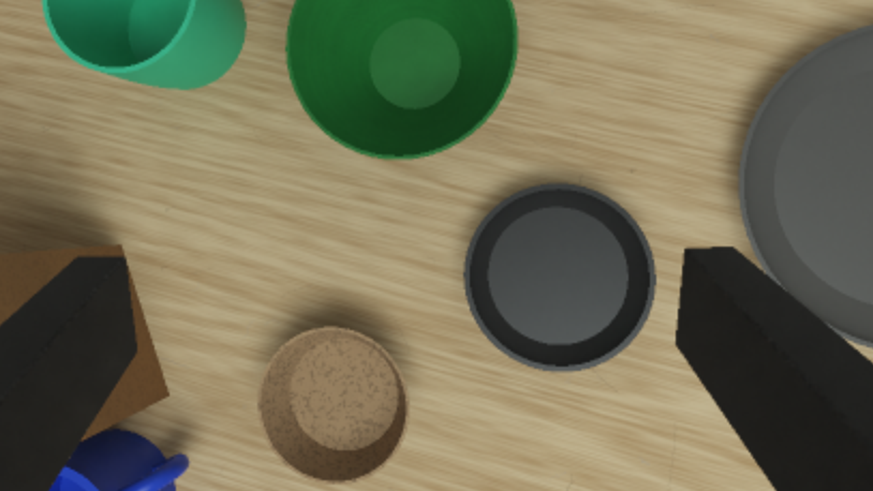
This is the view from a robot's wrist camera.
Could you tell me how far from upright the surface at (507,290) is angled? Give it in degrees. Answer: 90°.
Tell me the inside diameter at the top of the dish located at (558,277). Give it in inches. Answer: 3.7 inches.
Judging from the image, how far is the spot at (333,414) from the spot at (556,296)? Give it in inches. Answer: 5.6 inches.
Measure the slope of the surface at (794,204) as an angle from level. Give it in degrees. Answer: 0°.
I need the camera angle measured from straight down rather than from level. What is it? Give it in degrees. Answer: 7°.
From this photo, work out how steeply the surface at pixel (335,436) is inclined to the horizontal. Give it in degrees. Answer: 1°.
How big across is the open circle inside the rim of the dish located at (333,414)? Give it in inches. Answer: 3.1 inches.
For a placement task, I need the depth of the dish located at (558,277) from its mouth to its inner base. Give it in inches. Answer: 0.5 inches.
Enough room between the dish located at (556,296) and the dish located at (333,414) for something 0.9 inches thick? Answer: Yep.
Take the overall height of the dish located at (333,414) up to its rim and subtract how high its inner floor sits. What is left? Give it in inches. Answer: 1.0 inches.
